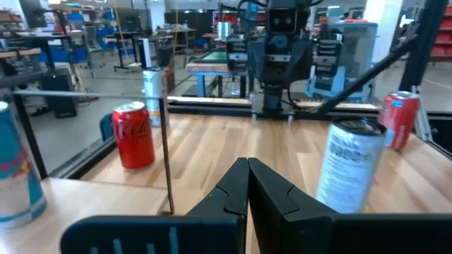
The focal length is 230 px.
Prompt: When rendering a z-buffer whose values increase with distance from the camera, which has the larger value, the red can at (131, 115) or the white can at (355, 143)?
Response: the red can

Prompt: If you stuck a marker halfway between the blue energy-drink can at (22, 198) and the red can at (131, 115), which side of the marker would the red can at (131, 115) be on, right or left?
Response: right

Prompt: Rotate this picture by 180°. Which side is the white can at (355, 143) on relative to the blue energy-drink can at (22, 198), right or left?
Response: left

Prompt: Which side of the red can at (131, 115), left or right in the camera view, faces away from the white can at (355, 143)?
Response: left

